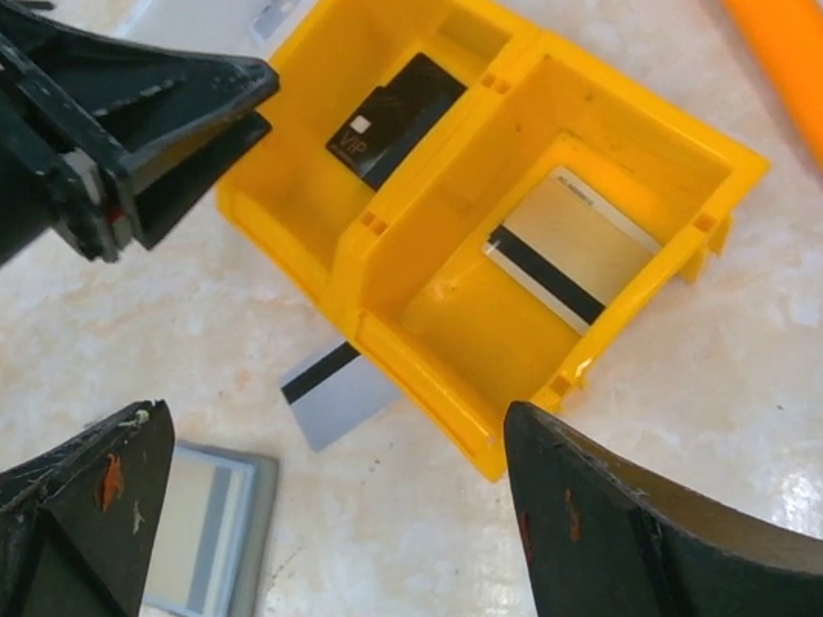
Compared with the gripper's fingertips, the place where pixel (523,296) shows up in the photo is higher.
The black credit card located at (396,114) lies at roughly 41.9 centimeters from the camera.
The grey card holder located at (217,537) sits 39.5 centimeters from the camera.
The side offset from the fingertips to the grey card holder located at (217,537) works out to 7.4 centimeters to the left.
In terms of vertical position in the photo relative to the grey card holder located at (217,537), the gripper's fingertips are further up.
